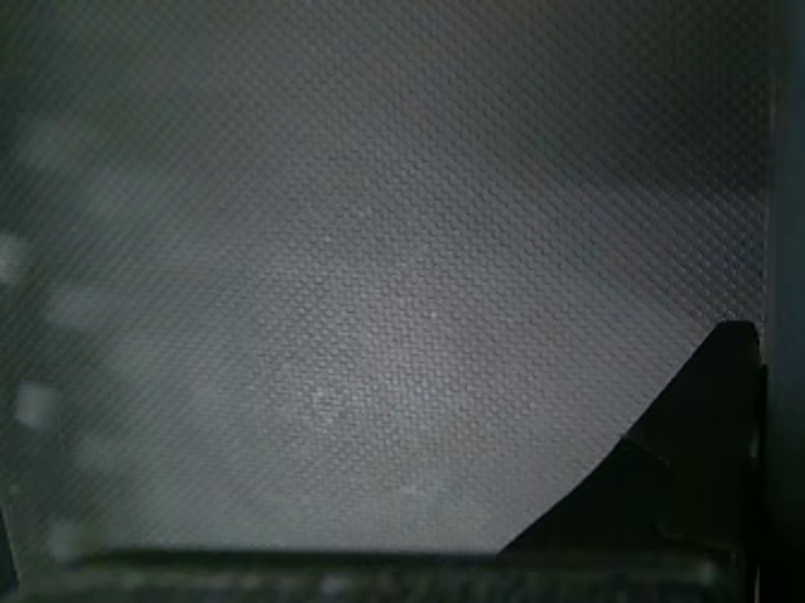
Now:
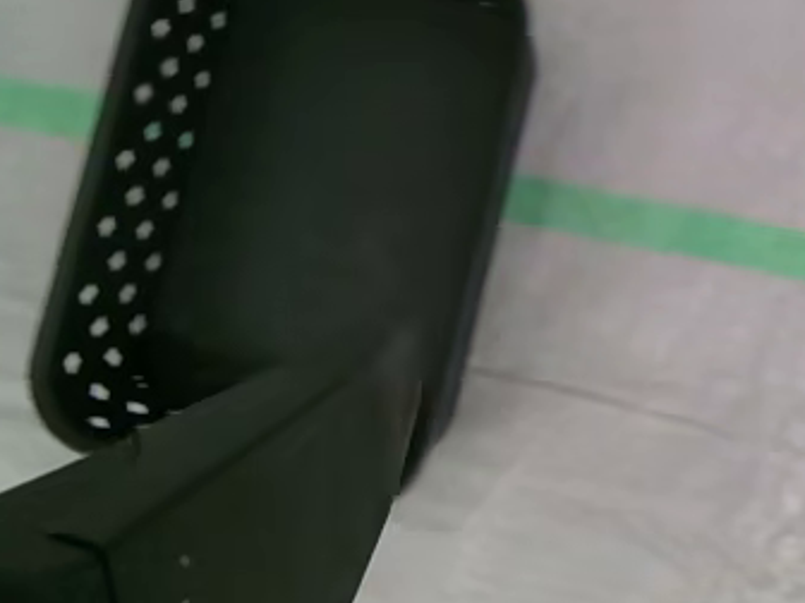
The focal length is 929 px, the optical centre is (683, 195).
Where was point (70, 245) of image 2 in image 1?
out of view
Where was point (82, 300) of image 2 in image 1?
out of view
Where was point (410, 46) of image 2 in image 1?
out of view
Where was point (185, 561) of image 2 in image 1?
on the gripper
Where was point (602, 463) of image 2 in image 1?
out of view
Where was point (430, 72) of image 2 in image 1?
out of view
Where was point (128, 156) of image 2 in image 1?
out of view
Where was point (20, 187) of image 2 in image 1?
out of view
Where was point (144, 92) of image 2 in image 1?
out of view
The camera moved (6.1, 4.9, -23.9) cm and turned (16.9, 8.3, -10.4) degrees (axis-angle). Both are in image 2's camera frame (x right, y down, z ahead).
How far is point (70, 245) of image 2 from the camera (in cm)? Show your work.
In image 1: out of view, so can't triangulate
Depth ≈ 30.5 cm
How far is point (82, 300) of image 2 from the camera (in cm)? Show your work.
In image 1: out of view, so can't triangulate
Depth ≈ 31.7 cm
